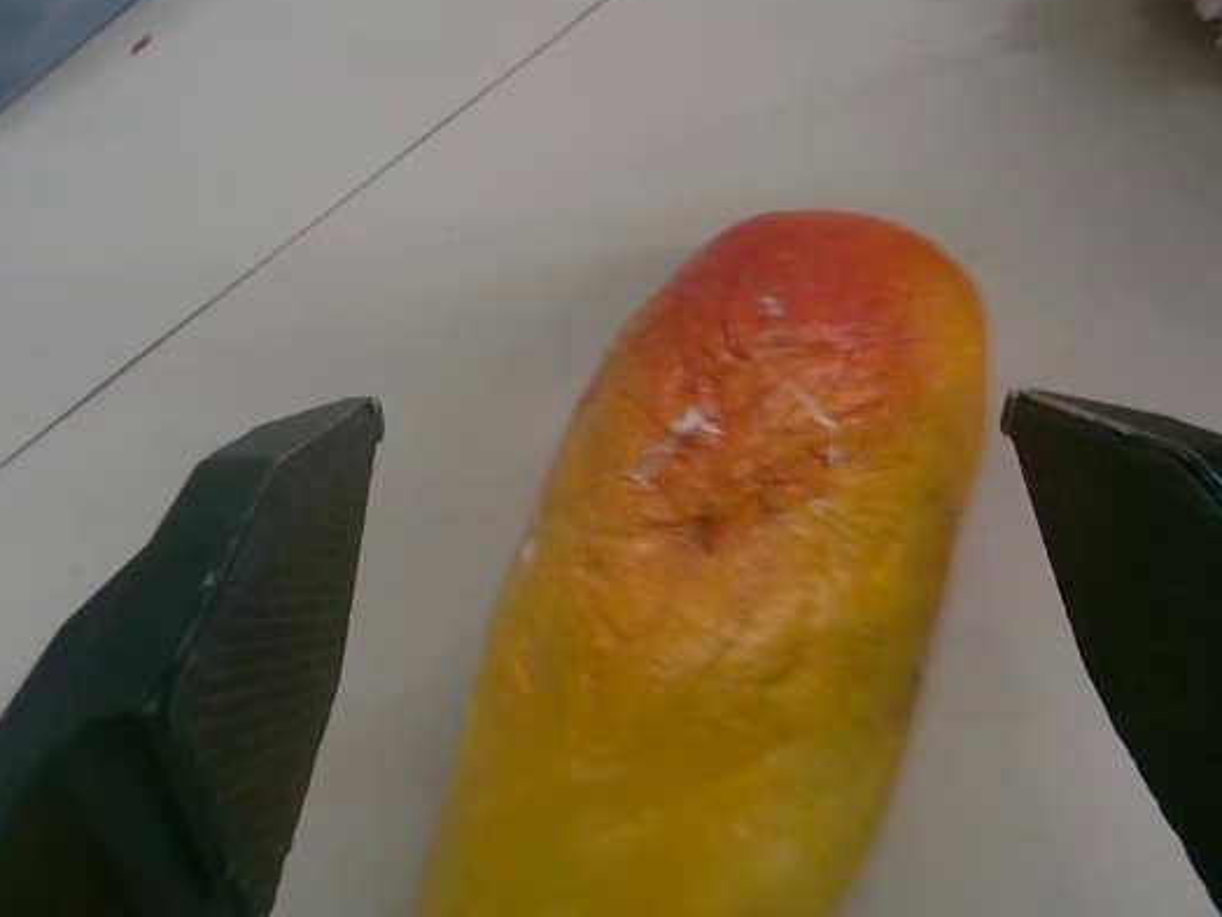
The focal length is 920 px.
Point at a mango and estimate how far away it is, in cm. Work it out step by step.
Location: (742, 570)
Endpoints: (529, 535), (928, 642)
Apparent size = sqrt((928 - 529)**2 + (642 - 535)**2) = 413 px
Actual size ~ 4.9 cm
Distance from the camera = focal length * actual size / apparent size = 920 * 4.9 / 413 = 10.9 cm
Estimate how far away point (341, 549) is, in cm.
8.7
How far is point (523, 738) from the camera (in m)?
0.10
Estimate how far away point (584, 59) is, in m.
0.22
